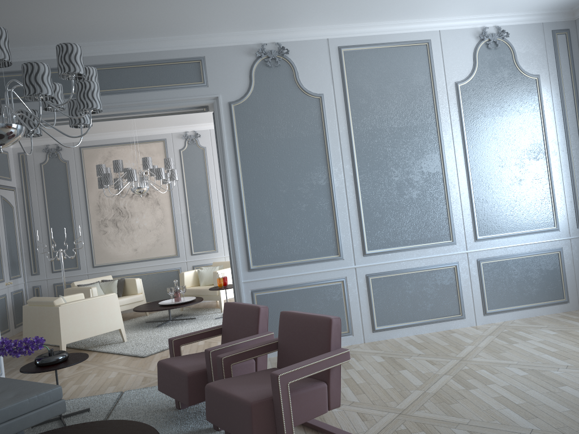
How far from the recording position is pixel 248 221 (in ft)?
13.9

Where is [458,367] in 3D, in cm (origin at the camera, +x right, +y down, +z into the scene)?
(116, 109, 343)

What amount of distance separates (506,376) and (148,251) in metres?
5.73

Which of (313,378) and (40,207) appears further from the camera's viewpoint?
(40,207)

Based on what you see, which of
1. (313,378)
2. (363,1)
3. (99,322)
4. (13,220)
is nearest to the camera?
(313,378)

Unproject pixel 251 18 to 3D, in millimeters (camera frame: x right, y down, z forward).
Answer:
(-300, -1494, 3943)

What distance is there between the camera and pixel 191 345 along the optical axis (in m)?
4.99

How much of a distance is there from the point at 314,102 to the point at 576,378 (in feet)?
9.15

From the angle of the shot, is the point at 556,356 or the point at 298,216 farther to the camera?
the point at 298,216

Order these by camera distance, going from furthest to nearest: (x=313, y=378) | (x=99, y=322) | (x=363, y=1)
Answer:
(x=99, y=322) → (x=363, y=1) → (x=313, y=378)

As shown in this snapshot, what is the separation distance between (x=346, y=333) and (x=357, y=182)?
4.27 feet

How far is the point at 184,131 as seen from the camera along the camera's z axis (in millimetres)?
7781

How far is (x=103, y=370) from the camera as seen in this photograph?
4.45 metres

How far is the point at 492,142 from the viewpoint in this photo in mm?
4528

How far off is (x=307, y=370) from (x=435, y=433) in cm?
76

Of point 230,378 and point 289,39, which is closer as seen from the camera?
point 230,378

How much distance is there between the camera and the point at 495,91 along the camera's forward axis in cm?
454

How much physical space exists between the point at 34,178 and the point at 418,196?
5.83 metres

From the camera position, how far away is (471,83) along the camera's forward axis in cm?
452

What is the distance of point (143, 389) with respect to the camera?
374 centimetres

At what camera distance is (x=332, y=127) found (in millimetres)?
4346

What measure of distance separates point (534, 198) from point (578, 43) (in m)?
1.52

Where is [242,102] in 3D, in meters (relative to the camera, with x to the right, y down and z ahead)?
(-0.40, -0.90, 4.25)
